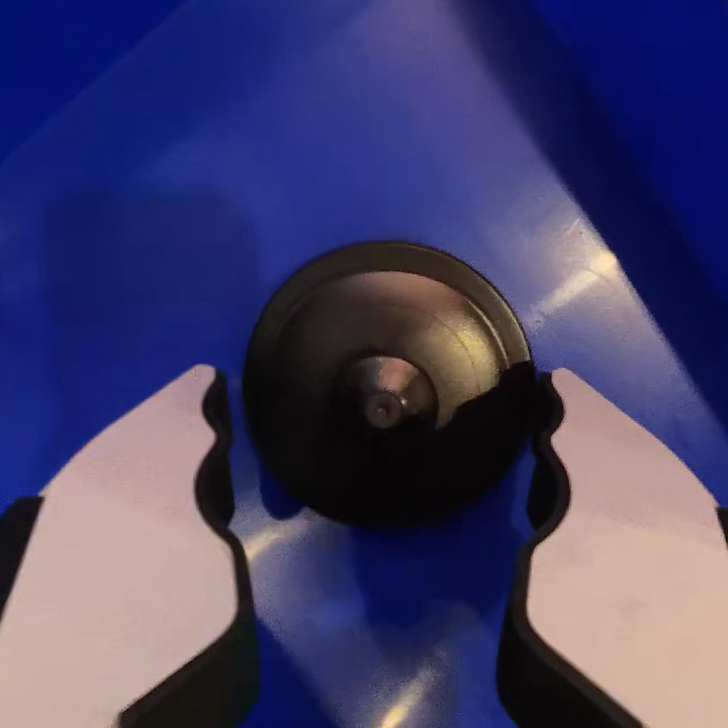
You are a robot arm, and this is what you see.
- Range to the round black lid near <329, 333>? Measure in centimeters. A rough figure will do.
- About 13 cm.
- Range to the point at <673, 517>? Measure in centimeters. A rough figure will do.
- About 9 cm.
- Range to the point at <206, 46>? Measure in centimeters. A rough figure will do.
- About 15 cm.
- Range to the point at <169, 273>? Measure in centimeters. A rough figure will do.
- About 16 cm.
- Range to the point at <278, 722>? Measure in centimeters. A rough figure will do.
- About 17 cm.
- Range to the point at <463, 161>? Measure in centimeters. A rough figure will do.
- About 15 cm.
